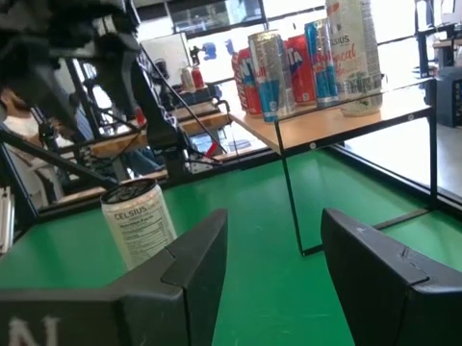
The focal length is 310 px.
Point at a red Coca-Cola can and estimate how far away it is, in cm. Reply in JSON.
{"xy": [304, 90], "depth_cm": 57.0}
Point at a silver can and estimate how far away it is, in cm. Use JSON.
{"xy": [268, 49], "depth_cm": 49.8}
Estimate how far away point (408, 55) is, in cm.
350.2
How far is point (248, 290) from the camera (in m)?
0.381
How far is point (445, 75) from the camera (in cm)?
315.6
